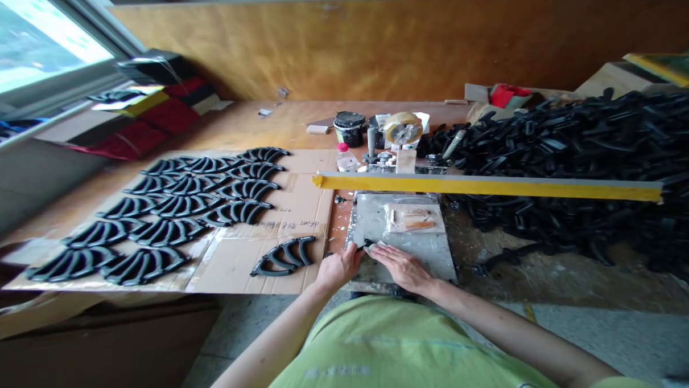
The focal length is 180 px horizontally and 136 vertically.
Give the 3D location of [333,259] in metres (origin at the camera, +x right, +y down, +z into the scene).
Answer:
(-0.021, 0.190, 0.401)

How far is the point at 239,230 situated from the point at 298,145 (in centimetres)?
52.9

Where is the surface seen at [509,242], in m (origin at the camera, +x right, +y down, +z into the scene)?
(0.496, 0.196, 0.481)

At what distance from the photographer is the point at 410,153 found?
1.322ft

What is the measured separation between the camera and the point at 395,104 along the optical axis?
102.7 centimetres

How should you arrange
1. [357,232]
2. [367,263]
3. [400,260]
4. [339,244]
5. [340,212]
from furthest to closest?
[340,212]
[339,244]
[357,232]
[367,263]
[400,260]

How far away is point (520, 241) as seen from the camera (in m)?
0.48

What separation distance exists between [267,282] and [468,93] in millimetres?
1147

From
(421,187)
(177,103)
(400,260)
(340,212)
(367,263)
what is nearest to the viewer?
(421,187)

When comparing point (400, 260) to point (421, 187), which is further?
point (400, 260)

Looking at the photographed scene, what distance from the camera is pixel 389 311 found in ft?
1.00

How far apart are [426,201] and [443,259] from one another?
0.693 feet

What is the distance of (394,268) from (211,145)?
43.07 inches

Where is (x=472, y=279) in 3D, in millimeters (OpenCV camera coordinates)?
(336, 297, 434)

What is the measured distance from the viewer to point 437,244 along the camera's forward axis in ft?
1.43

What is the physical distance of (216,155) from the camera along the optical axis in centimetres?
86.4

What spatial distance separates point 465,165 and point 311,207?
603mm

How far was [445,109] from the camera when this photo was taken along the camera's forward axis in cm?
92.9

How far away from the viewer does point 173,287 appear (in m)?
0.54

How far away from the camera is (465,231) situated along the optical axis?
1.656ft

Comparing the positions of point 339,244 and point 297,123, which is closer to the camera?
point 339,244

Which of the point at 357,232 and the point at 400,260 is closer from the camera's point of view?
the point at 400,260

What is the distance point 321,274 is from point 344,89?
3.999 feet
